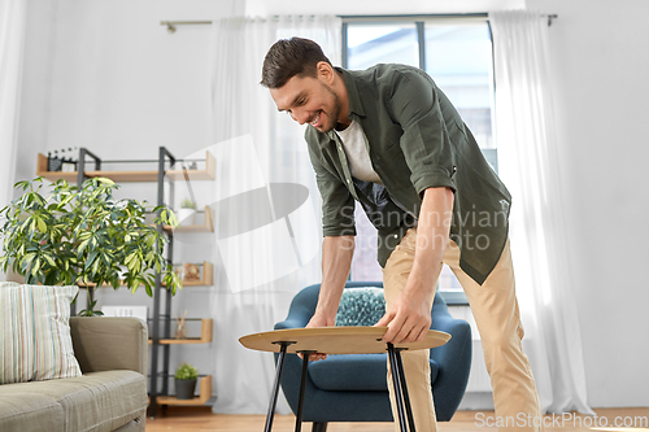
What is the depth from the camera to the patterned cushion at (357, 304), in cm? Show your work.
Edges: (338, 306), (385, 306)
Physical span parallel to the image plane: about 23.5 cm
Span in pixels = 385 - 338 = 47 px
Focal length: about 530 px
Depth = focal length * physical span / span in pixels = 530 * 23.5 / 47 = 265.0 cm
